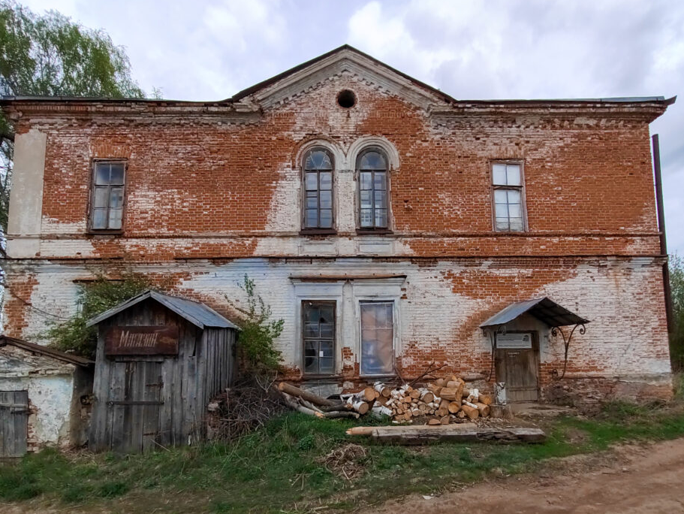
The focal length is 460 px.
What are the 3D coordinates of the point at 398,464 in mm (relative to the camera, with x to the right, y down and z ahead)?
(847, 3122, 6865)

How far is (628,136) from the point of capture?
1138 cm

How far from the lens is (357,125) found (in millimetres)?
11241

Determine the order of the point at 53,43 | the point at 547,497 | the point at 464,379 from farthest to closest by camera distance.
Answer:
the point at 53,43
the point at 464,379
the point at 547,497

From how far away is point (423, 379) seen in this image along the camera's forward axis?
10.2 meters

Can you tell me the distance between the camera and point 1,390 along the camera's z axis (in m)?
7.79

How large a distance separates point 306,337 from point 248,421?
272 centimetres

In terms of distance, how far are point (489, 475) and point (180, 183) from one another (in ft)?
28.8

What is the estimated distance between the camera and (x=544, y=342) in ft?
35.0

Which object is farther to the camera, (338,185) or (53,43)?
(53,43)

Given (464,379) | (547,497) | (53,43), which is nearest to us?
(547,497)

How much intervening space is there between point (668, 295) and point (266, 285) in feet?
32.0

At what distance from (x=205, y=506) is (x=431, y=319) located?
6.24 meters

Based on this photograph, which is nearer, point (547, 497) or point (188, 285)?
point (547, 497)

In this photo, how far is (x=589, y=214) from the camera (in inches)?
435

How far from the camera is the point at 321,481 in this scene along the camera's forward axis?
639 centimetres

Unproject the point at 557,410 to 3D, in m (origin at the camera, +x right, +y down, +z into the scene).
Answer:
(4.51, 3.22, 9.55)

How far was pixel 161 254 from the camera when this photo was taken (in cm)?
1057

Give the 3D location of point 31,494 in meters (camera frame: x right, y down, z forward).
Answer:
(-4.35, 3.33, 6.44)

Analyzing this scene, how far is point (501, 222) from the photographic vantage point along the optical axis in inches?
435

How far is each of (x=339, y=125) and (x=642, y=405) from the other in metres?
9.20

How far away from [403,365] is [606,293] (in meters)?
5.11
